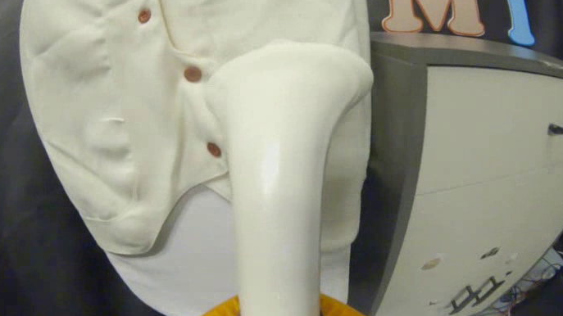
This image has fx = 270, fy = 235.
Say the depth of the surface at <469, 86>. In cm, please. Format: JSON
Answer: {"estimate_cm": 18.1}
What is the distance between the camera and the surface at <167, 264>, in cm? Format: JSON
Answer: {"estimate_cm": 29.1}
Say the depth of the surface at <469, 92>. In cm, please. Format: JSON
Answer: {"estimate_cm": 18.4}
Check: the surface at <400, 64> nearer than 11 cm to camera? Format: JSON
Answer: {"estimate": false}
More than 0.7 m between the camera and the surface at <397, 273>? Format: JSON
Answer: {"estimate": false}
